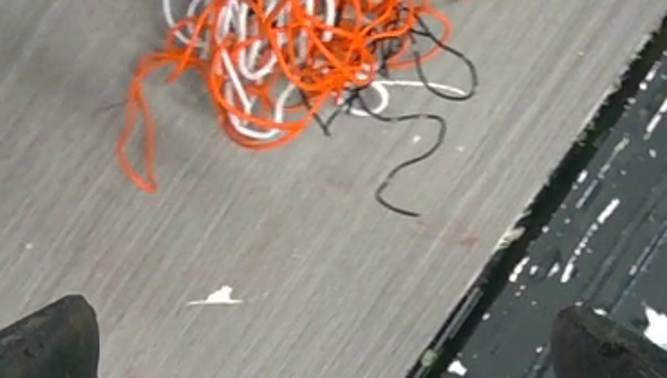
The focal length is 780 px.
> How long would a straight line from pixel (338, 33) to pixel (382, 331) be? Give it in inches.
Measured point to point, pixel (338, 33) and pixel (382, 331) are 6 inches apart.
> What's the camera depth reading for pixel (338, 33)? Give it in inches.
Pixel (338, 33) sits 13 inches from the camera.
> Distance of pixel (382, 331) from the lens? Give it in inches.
The camera sees pixel (382, 331) at a depth of 15 inches.
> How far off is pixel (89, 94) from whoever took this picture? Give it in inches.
The camera is separated from pixel (89, 94) by 12 inches.
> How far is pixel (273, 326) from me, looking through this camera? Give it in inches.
Pixel (273, 326) has a depth from the camera of 14 inches.
